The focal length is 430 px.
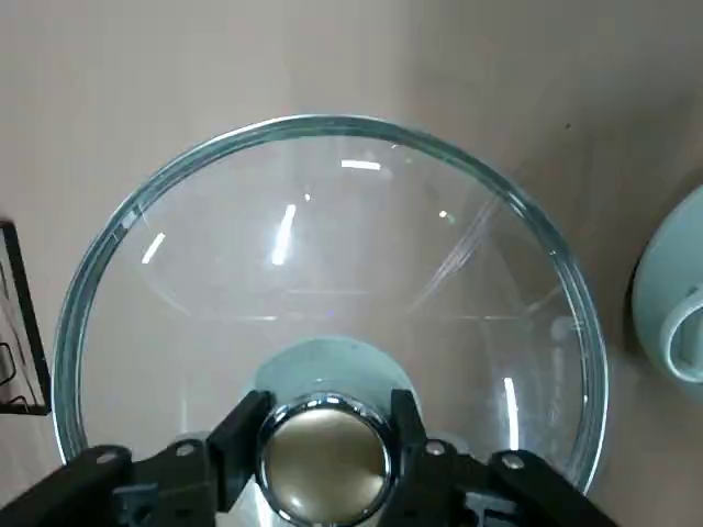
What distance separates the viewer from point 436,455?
0.103m

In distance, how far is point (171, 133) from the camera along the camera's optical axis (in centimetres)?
38.9

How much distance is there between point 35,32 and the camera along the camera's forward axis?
1.204 ft

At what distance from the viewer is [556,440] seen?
18.6 centimetres

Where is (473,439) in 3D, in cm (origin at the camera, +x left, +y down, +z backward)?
(-9.8, 13.8, -34.5)

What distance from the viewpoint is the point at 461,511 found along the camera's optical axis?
8.5 cm

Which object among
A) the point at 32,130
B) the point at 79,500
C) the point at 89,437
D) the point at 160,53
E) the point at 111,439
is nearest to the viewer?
the point at 79,500

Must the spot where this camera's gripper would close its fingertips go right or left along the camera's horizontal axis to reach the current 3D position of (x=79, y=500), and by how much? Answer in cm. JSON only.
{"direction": "left", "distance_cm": 4.8}

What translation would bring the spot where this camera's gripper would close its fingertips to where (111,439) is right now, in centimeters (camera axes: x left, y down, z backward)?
(18.8, 8.8, -18.7)

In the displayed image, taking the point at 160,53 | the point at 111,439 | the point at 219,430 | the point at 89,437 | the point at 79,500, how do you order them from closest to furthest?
1. the point at 79,500
2. the point at 219,430
3. the point at 89,437
4. the point at 111,439
5. the point at 160,53

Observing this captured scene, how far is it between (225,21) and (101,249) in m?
0.268

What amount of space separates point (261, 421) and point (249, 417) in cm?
1.1

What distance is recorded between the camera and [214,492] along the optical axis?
96 millimetres

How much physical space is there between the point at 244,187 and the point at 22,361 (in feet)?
1.472

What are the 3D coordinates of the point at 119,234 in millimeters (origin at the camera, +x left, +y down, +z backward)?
(100, -15, -180)

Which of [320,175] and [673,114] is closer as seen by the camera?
[320,175]

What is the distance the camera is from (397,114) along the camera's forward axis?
1.228ft

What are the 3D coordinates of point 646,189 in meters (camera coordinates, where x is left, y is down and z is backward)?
(-0.266, -0.073, -0.383)

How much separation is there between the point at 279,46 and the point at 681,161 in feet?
1.202

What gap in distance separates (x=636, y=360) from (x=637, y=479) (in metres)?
0.159

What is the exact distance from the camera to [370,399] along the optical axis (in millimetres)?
134

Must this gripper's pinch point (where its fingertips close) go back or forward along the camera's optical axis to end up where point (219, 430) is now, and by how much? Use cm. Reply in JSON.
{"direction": "back", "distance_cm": 3.9}

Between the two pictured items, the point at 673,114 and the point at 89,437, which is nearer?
the point at 89,437

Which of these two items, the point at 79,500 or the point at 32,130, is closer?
the point at 79,500

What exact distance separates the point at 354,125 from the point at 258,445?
130 millimetres

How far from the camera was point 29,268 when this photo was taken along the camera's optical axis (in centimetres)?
44.0

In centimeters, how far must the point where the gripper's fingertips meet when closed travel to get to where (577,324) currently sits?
11.1
